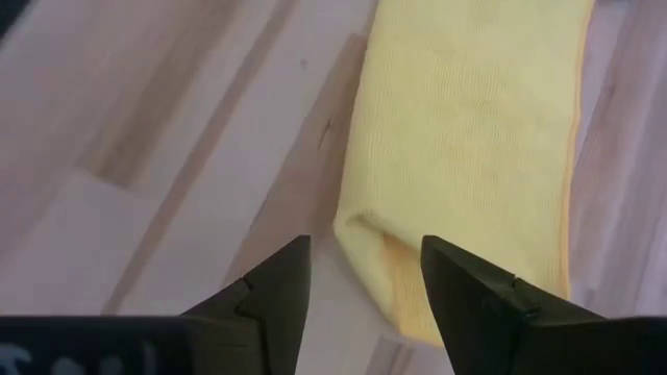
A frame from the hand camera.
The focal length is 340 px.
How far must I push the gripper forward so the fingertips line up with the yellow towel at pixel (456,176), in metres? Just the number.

0.095

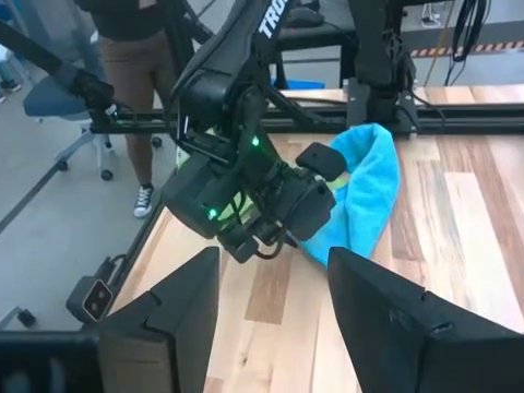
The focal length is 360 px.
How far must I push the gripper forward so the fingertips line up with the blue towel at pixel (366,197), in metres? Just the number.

0.386

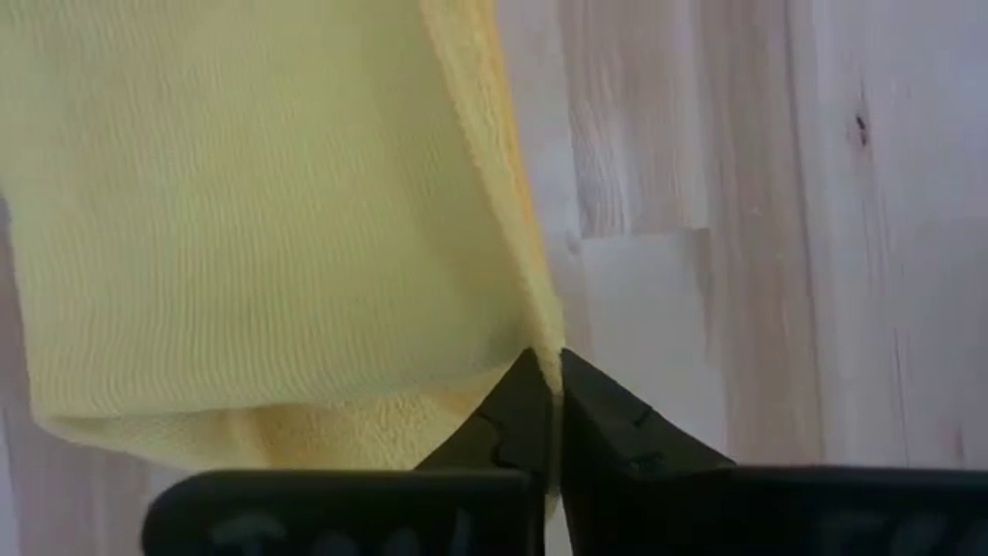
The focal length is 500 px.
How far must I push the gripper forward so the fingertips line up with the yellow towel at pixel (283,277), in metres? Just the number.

0.032

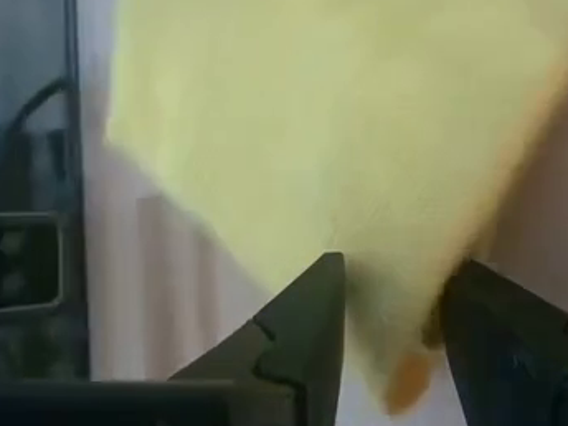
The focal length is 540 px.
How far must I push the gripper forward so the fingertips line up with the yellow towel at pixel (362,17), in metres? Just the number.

0.023

